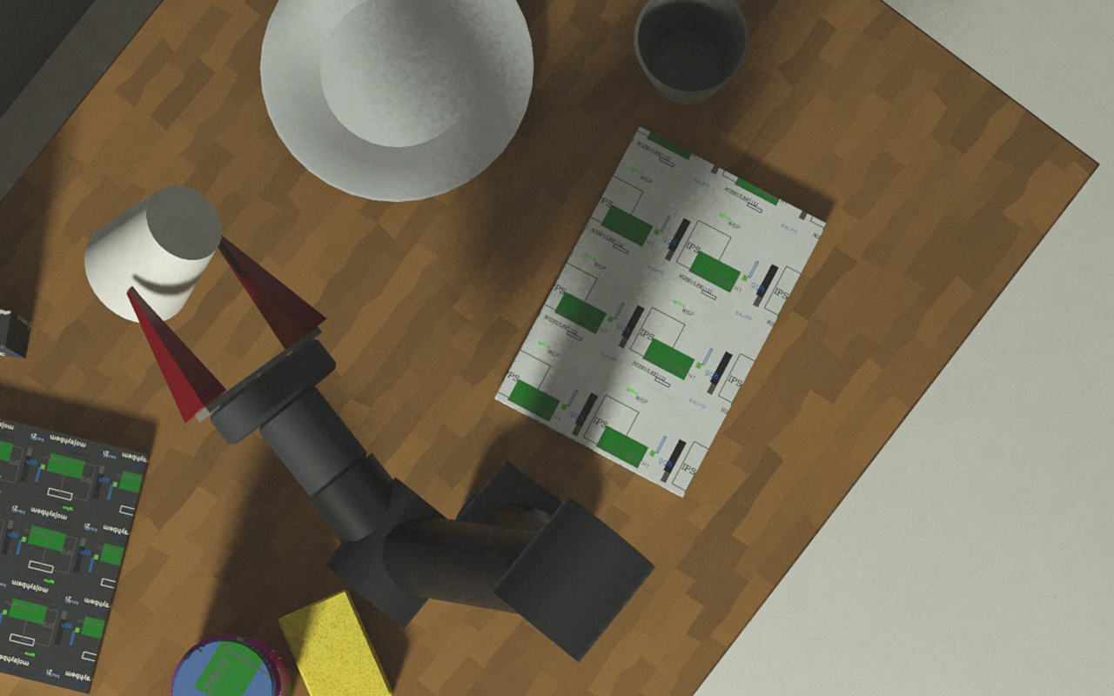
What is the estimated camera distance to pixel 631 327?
2457mm

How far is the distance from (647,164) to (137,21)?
1.042 m

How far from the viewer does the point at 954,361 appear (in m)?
3.305

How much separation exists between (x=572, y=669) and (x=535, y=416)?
0.199m

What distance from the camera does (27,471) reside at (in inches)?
96.16

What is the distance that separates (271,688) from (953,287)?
62.0cm

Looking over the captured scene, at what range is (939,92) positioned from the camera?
2.485 metres

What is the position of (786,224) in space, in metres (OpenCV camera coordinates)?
(0.180, -0.097, 2.464)

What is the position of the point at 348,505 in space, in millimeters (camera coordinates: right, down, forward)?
(-150, 114, 2261)

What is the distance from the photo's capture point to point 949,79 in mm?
2487

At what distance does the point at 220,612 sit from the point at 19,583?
0.157m

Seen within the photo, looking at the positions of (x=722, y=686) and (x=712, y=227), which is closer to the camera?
(x=712, y=227)

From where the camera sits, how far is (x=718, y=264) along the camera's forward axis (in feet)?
8.076

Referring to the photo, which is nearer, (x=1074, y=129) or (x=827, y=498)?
(x=827, y=498)

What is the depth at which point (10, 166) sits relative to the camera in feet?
10.938

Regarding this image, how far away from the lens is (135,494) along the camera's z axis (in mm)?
2440

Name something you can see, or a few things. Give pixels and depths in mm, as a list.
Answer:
- plate [396, 90]: 2485 mm
- sponge [334, 649]: 2416 mm

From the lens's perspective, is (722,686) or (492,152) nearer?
(492,152)
